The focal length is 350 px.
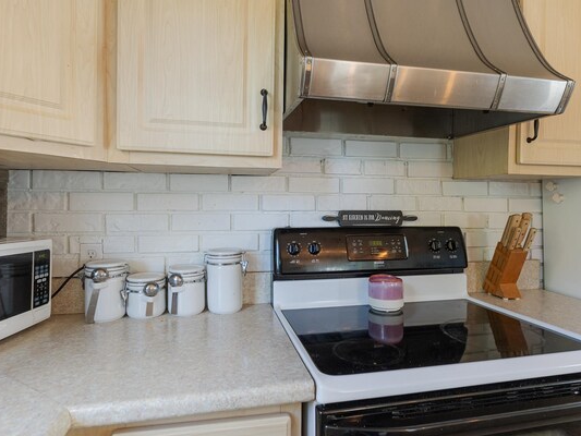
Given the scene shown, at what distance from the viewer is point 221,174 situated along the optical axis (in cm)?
135

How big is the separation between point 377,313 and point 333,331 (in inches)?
9.3

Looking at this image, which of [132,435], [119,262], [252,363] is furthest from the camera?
[119,262]

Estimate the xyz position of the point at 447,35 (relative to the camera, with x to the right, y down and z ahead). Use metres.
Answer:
(0.47, -0.54, 1.02)

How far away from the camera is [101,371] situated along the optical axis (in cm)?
79

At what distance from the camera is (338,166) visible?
4.71 feet

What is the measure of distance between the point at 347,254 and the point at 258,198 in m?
0.41

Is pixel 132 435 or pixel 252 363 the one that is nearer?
pixel 132 435

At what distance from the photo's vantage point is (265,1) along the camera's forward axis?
1044 millimetres

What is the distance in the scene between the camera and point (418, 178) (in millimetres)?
1509

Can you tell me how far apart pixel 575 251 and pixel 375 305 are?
3.08 feet

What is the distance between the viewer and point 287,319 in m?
1.15

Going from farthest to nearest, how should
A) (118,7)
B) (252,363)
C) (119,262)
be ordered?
(119,262) → (118,7) → (252,363)

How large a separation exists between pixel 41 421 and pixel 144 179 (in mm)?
852

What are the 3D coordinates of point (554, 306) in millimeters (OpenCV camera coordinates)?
(1005, 338, 1291)

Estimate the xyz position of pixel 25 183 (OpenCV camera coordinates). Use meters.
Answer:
(-0.90, -0.12, 1.23)

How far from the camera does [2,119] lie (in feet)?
2.59

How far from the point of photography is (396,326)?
1.11 m

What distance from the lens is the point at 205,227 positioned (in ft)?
4.40

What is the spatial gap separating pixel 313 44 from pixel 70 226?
1.03m

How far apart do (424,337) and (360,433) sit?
41 centimetres

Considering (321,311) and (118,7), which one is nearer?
(118,7)
